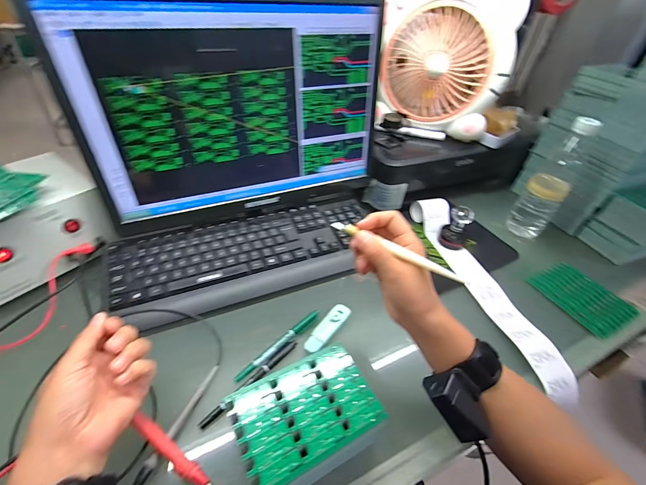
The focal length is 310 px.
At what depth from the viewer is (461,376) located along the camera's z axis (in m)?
0.301

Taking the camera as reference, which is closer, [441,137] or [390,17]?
[390,17]

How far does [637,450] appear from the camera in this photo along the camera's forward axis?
0.989 meters

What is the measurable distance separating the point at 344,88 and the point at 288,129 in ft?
0.369

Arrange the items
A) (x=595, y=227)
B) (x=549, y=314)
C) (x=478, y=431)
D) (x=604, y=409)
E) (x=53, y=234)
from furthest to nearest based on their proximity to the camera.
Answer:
(x=604, y=409)
(x=595, y=227)
(x=549, y=314)
(x=53, y=234)
(x=478, y=431)

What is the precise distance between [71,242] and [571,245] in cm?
88.1

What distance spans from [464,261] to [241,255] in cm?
38.7

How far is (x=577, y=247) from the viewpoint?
613 mm

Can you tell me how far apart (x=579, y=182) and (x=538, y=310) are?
0.258 m

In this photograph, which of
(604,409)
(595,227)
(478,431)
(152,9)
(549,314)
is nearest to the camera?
(478,431)

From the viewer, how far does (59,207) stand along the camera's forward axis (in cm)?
42.2

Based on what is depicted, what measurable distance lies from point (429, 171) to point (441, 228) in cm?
20.5

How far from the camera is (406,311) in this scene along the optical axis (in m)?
0.320

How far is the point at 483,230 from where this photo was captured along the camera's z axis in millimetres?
597

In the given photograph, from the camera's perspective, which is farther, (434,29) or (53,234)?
(434,29)

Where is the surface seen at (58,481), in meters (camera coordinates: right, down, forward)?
(-0.191, 0.172, 0.224)

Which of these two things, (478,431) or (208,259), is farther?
(208,259)

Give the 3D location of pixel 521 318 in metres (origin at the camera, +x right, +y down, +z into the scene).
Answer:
(0.298, 0.115, 0.468)

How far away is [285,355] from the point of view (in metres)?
0.399

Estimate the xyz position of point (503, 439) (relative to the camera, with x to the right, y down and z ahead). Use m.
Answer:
(0.179, 0.195, 0.308)

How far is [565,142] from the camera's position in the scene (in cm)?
53.4

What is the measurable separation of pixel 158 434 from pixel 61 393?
10.5 centimetres

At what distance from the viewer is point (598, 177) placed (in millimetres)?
559
